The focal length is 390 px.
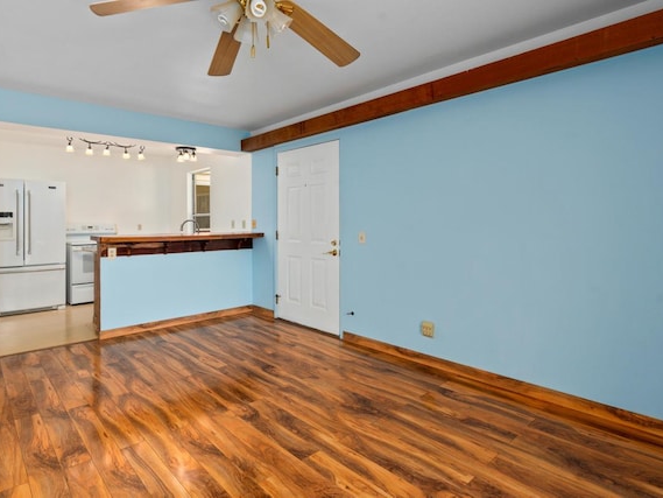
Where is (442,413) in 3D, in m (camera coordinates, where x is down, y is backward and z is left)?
(1.08, -2.56, -0.73)

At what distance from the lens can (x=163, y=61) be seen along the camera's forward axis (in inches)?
119

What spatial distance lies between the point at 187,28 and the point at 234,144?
111 inches

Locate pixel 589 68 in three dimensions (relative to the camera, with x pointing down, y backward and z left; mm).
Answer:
(-1158, -2477, -1652)

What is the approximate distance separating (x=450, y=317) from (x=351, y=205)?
1.54m

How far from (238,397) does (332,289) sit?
1750mm

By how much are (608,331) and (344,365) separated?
198 cm

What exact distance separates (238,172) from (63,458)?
4330 mm

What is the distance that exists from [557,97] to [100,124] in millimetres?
4274

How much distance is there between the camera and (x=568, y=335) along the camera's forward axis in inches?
103

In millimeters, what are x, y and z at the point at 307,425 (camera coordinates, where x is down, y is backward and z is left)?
(1088, -2423, 150)

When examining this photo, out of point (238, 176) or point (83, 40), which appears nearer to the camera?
point (83, 40)

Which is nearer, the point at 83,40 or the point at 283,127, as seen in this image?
the point at 83,40

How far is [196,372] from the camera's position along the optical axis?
10.8ft

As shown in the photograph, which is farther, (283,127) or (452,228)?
(283,127)

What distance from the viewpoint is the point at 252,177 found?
550 centimetres

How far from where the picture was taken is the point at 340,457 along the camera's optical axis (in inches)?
82.1

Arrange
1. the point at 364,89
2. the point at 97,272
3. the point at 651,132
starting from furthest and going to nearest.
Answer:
the point at 97,272, the point at 364,89, the point at 651,132

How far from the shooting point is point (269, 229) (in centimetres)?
519

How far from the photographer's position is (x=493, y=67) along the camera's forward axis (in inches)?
109

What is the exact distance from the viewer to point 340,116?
3.92 meters

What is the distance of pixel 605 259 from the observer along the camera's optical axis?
245 cm

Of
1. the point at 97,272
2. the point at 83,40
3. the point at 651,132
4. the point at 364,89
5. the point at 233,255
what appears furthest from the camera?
the point at 233,255
